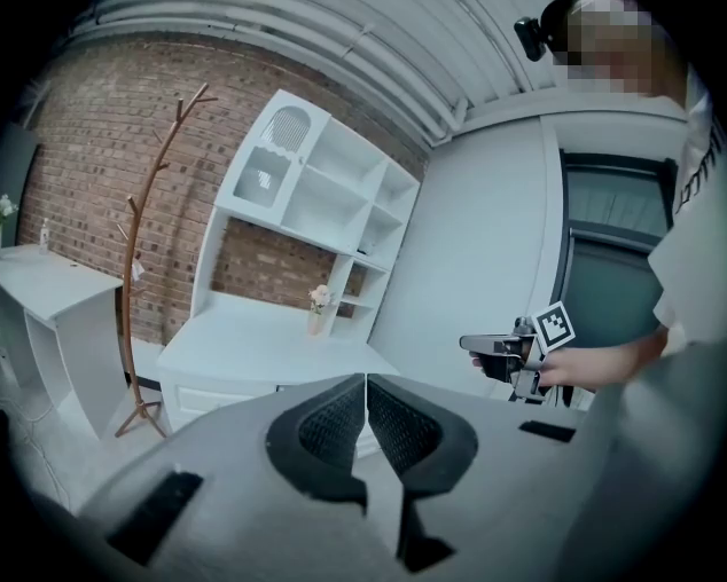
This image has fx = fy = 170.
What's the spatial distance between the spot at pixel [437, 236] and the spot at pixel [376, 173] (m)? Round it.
It's about 0.64 metres.
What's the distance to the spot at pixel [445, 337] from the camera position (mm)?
Looks like 1008 millimetres.
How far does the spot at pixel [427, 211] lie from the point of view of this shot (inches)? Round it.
Roughly 54 inches from the viewpoint.
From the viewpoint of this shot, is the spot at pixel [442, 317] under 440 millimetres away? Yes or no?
no
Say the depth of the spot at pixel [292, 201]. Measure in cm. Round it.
Its depth is about 89 centimetres.
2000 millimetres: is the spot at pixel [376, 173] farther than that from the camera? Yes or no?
no
